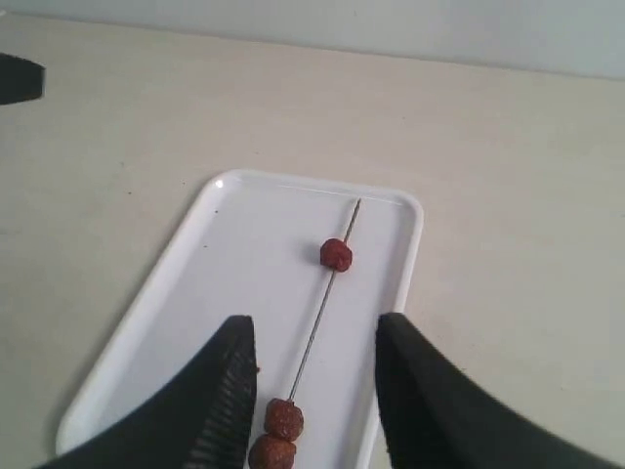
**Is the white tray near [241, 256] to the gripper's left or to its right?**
Looks like left.

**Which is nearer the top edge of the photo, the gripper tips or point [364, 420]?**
The gripper tips are nearer the top of the photo than point [364, 420].

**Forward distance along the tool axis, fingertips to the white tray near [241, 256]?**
That'd be 24.5 cm.

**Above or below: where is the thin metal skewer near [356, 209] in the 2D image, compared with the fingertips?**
In the 2D image, the thin metal skewer near [356, 209] is above the fingertips.

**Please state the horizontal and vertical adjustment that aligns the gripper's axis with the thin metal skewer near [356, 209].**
The gripper should go 3.9 cm right and 5.8 cm down.

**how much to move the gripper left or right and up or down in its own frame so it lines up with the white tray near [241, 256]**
The sideways and vertical offset from the gripper's axis to the white tray near [241, 256] is 5.4 cm left and 8.9 cm down.

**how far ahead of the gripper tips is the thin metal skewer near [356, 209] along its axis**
26.6 cm or so.

